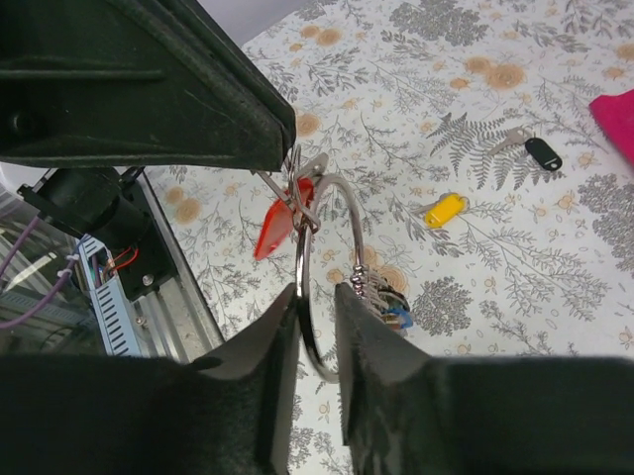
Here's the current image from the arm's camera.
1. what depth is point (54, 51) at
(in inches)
About 3.8 inches from the camera.
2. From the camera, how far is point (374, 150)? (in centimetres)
It's roughly 49.0 centimetres from the lens.
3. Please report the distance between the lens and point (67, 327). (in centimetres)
It's 65.0 centimetres away.
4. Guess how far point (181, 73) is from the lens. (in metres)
It's about 0.094 metres away.
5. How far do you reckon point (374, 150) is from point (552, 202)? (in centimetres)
I'd say 20.8 centimetres.
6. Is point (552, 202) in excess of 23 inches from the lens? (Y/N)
N
